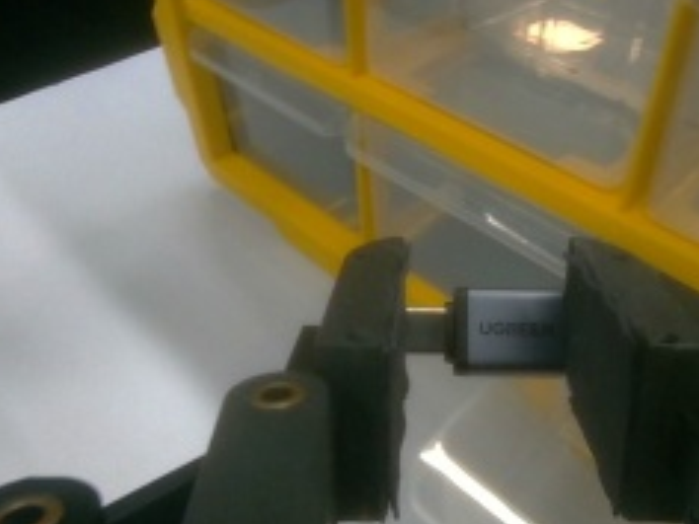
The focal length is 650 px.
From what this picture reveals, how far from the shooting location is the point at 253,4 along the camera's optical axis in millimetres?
291

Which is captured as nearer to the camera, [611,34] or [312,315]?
[611,34]

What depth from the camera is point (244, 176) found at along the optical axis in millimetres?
375

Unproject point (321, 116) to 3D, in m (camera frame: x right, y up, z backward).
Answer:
(-0.011, 0.062, -0.277)

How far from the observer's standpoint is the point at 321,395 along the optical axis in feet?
0.23

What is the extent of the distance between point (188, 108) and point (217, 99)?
1.8 cm

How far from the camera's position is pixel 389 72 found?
24.6cm

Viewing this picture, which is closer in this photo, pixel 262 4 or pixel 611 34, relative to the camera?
pixel 611 34

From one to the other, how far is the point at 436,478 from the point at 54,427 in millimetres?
203

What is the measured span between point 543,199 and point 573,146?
21 mm

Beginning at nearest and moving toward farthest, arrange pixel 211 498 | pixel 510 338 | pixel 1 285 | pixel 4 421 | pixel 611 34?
pixel 211 498 < pixel 510 338 < pixel 611 34 < pixel 4 421 < pixel 1 285

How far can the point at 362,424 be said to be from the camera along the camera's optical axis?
2.89 inches

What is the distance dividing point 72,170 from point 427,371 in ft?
0.88

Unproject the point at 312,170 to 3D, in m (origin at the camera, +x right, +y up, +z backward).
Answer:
(-0.018, 0.047, -0.332)

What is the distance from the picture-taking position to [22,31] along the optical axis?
1.603ft

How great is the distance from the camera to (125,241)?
0.38 metres

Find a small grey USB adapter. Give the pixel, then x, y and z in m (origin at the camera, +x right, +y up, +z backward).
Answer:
[507, 330], at (0.022, -0.009, -0.086)

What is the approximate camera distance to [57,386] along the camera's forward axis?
0.31m
